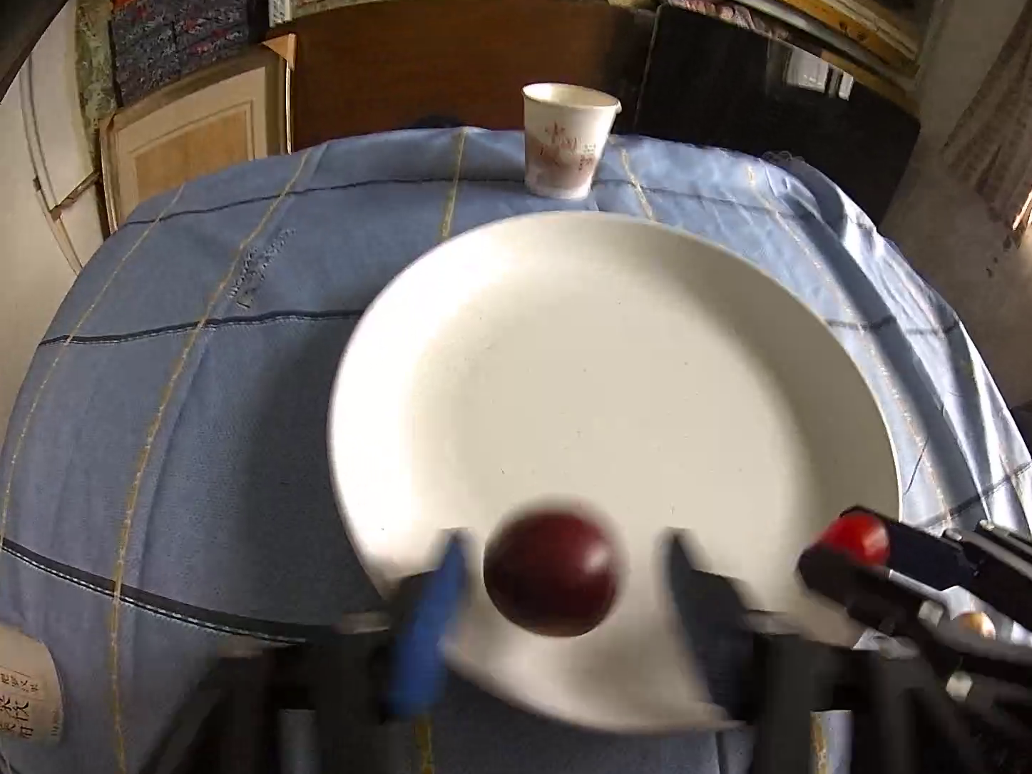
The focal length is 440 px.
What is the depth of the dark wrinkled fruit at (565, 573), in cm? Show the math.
Real size ≈ 3.4 cm
Opposite edges: (483, 573), (620, 573)
Apparent size = 620 − 483 = 137 px
Distance = focal length × real size ÷ apparent size = 440 × 3.4 ÷ 137 = 10.9 cm
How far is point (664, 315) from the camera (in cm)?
23.9
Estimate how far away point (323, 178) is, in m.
0.295
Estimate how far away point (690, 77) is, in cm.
77.5
